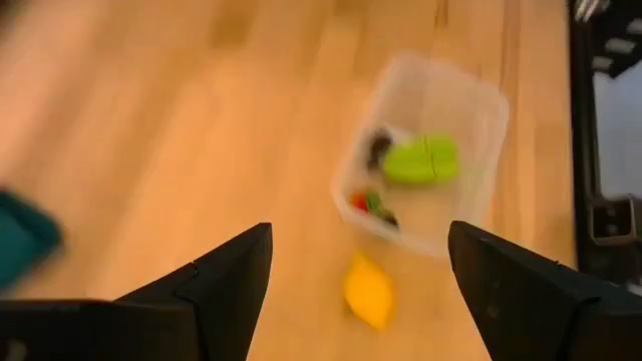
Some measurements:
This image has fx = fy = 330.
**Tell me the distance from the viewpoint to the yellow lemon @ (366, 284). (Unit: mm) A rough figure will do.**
The yellow lemon @ (366, 284) appears at a camera distance of 294 millimeters.

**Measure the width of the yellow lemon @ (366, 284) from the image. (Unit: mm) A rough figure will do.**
The true width of the yellow lemon @ (366, 284) is 48 millimeters.

